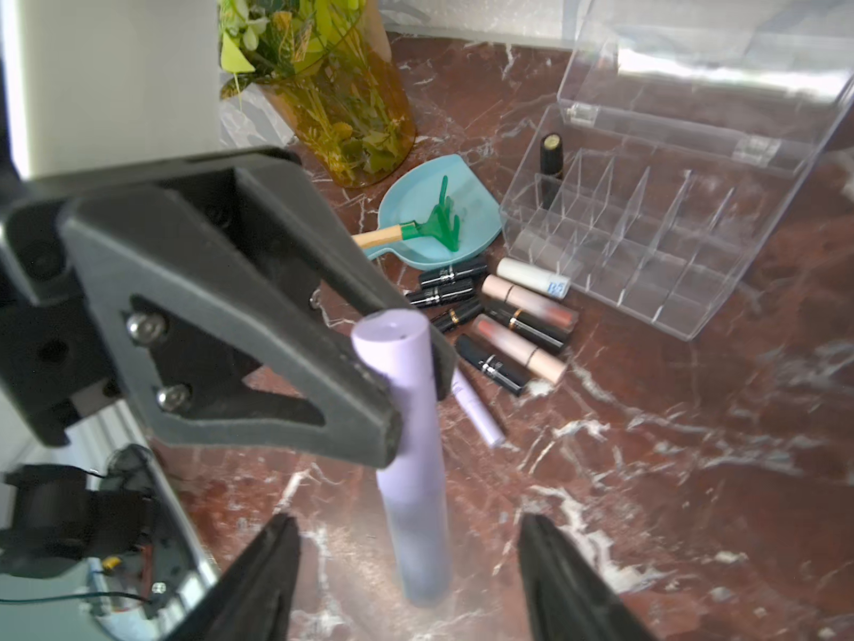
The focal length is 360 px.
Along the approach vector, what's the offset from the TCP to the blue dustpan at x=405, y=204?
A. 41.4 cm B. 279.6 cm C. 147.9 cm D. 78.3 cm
A
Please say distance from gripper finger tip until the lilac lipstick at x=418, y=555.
0.7 cm
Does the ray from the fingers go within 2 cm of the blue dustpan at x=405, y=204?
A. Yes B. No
A
